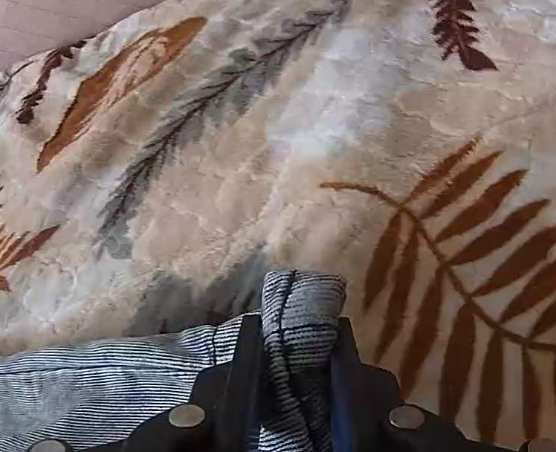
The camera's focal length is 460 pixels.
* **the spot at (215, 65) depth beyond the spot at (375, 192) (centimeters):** 10.1
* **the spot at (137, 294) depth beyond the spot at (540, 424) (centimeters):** 9.0
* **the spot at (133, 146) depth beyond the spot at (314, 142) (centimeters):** 5.7
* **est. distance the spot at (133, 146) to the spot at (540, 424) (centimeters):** 28.3
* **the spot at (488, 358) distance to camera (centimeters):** 16.8
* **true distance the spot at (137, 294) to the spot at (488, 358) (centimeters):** 17.6
